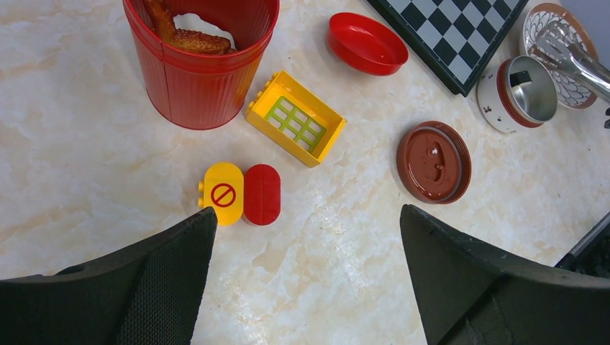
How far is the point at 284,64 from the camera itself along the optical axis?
38.9 cm

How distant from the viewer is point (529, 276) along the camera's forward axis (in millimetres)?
66

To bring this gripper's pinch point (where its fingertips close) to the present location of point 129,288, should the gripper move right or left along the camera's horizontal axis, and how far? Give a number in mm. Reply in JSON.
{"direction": "left", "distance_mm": 44}

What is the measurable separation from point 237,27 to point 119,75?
0.437 feet

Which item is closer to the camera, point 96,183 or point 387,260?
point 96,183

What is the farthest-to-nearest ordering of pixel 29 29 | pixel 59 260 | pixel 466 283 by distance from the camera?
pixel 29 29 → pixel 59 260 → pixel 466 283

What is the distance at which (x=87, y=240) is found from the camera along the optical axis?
0.284 meters

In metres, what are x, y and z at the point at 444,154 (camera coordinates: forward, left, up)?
(0.443, -0.193, 0.025)

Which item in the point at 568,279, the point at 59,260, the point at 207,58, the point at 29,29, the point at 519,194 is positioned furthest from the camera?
the point at 519,194

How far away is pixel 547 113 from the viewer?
487 millimetres

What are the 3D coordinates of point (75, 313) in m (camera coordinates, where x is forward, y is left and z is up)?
(0.058, 0.044, -0.027)

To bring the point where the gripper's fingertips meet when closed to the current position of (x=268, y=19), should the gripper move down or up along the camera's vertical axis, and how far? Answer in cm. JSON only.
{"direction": "up", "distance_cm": 13.8}

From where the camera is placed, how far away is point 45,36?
0.301 metres

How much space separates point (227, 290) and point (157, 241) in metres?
0.244

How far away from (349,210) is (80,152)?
29.2 cm

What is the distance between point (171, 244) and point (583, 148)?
747 millimetres

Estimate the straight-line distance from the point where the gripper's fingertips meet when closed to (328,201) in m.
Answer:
0.230

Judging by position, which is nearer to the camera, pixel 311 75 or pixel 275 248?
pixel 275 248

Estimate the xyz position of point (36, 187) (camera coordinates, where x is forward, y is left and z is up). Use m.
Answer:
(0.277, 0.247, -0.013)

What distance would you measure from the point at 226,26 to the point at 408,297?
380mm

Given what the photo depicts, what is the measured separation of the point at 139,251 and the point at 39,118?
292mm

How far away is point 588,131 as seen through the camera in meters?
0.599

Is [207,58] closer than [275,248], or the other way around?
[207,58]

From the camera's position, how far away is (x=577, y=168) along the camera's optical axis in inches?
22.25

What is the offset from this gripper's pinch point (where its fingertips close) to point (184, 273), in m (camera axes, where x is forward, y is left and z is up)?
(-0.040, 0.044, -0.016)

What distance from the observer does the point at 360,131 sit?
0.411m

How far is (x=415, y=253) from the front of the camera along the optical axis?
5.03 inches
